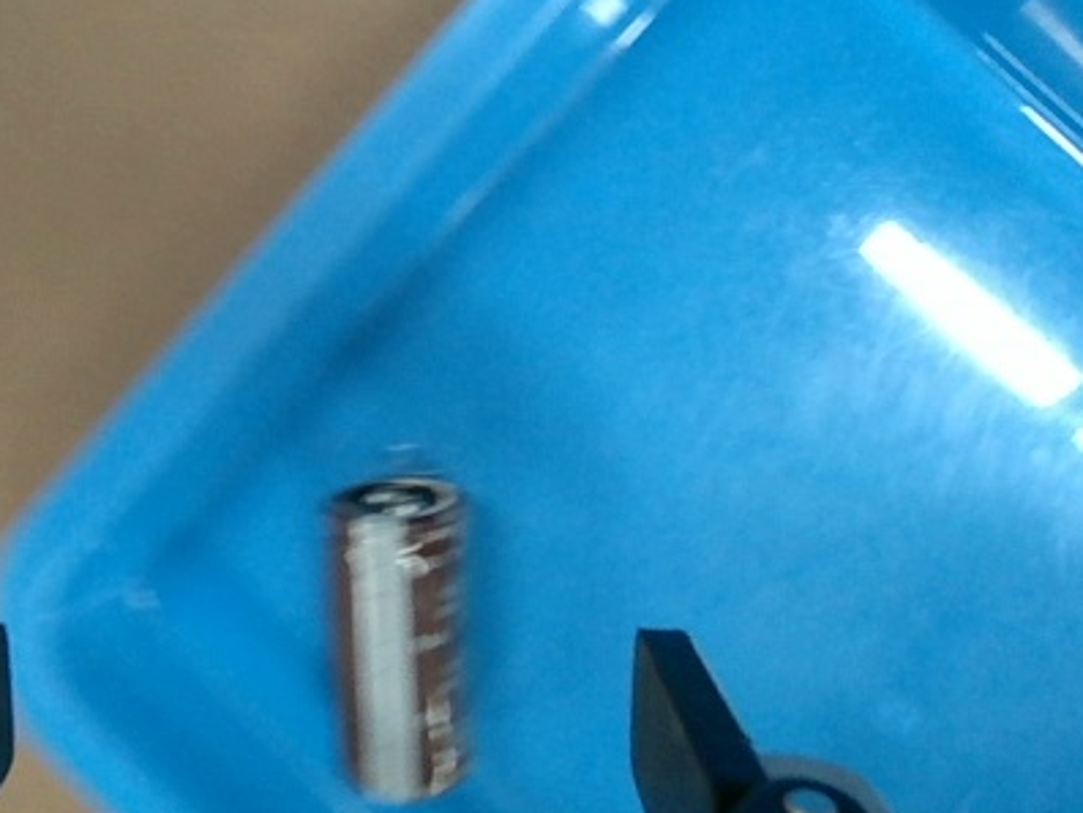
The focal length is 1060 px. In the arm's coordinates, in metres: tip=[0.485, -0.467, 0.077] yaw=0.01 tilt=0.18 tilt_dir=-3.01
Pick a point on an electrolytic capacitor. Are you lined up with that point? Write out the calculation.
Electrolytic capacitor: at (402, 637)
Where the gripper would land: (382, 567)
Offset right in the picture ~ 0.004 m
Offset up in the picture ~ -0.015 m
Picture right, in the arm's axes = (cos(yaw), sin(yaw)) = (cos(0.01), sin(0.01)) = (1.000, 0.010)
Picture up, in the arm's axes = (-sin(yaw), cos(yaw)) = (-0.010, 1.000)
Move = offset right * picture right + offset up * picture up = 0.004 * (1.000, 0.010) + (-0.015) * (-0.010, 1.000) = (0.004, -0.015) m
Goal = tip + move = (0.485, -0.467) + (0.004, -0.015) = (0.489, -0.482) m
Length of the move = sqrt(0.004**2 + (-0.015)**2) = 0.016 m
Lined up (within 0.02 m)? 0.016 < 0.02, so yes
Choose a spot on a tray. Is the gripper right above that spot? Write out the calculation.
Tray: at (817, 304)
Where the gripper would land: (382, 567)
Offset right in the picture ~ 0.088 m
Offset up in the picture ~ 0.050 m
Picture right, in the arm's axes = (cos(yaw), sin(yaw)) = (cos(0.01), sin(0.01)) = (1.000, 0.010)
Picture up, in the arm's axes = (-sin(yaw), cos(yaw)) = (-0.010, 1.000)
Move = offset right * picture right + offset up * picture up = 0.088 * (1.000, 0.010) + 0.050 * (-0.010, 1.000) = (0.087, 0.051) m
Goal = tip + move = (0.485, -0.467) + (0.087, 0.051) = (0.572, -0.416) m
Length of the move = sqrt(0.087**2 + 0.051**2) = 0.101 m
Lined up (within 0.02 m)? 0.101 >= 0.02, so no
